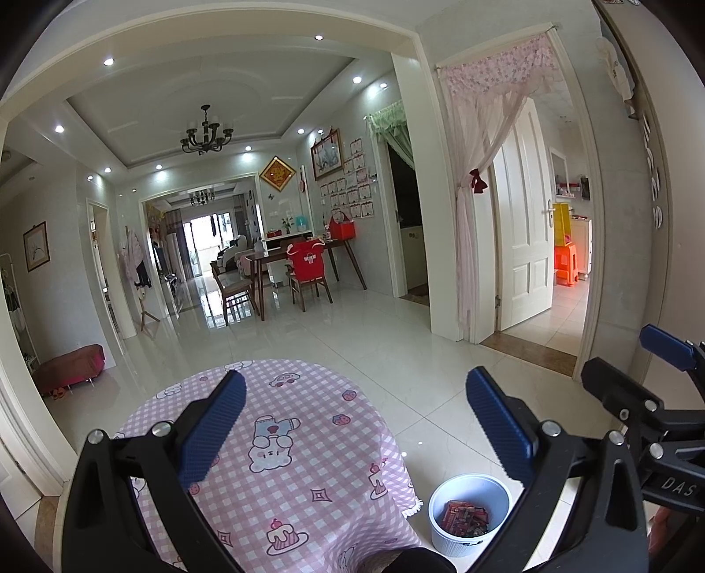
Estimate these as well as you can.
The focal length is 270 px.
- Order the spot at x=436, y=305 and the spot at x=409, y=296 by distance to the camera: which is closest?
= spot at x=436, y=305
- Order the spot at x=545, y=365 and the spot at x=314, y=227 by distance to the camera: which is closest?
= spot at x=545, y=365
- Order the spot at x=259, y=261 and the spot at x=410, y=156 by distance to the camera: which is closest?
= spot at x=410, y=156
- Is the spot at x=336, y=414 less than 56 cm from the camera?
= Yes
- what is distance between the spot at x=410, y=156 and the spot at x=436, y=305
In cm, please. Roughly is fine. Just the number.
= 138
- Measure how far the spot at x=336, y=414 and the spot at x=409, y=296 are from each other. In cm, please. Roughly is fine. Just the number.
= 269
